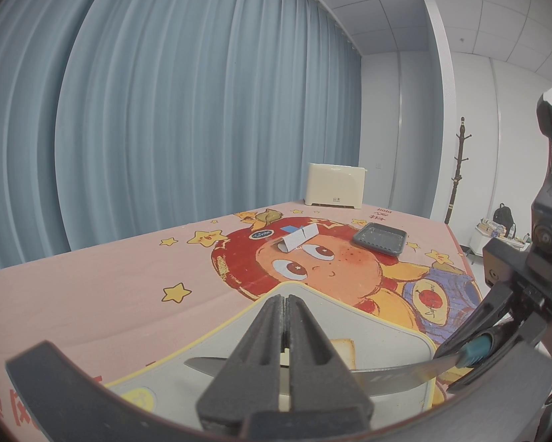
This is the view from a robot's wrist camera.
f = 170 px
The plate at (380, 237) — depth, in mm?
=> 371 millimeters
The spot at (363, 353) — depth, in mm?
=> 126 millimeters
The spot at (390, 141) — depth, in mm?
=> 2013 millimeters
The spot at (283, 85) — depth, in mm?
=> 1063 millimeters
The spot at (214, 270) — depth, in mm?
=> 252 millimeters
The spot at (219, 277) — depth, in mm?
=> 237 millimeters
